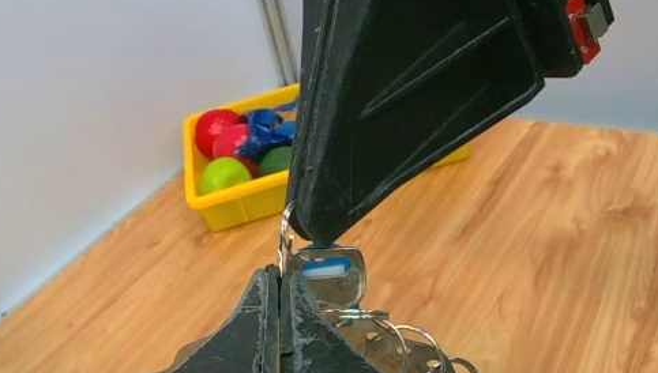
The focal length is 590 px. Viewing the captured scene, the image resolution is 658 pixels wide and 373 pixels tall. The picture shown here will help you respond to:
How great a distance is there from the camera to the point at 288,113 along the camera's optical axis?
0.84 meters

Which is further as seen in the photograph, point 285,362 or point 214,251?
point 214,251

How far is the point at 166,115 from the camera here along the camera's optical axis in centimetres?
88.7

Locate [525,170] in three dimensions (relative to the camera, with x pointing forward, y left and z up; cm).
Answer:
(72.5, -23.3, 1.8)

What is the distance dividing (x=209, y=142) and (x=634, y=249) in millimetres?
550

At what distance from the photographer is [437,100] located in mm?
168

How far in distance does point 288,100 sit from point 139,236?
30.8 cm

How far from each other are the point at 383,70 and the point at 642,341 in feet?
1.50

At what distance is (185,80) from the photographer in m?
0.91

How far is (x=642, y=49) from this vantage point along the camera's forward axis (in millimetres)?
755

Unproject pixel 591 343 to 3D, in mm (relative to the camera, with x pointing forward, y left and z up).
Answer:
(511, -223, -134)

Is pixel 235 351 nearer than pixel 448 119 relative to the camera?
Yes

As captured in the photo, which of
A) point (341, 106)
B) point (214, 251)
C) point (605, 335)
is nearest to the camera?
point (341, 106)

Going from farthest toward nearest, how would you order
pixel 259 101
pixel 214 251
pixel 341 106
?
1. pixel 259 101
2. pixel 214 251
3. pixel 341 106

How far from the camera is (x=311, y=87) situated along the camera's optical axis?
6.33 inches

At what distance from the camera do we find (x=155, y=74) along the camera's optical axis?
859mm

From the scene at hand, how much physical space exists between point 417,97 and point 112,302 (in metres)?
0.60

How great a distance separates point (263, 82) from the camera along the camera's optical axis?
1062mm

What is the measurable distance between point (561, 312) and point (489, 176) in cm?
22.8

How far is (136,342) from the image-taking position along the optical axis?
2.004 feet

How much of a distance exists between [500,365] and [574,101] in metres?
0.47

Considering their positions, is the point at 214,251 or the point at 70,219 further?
the point at 70,219

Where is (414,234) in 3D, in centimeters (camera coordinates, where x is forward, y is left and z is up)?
(66.9, -9.5, -5.5)
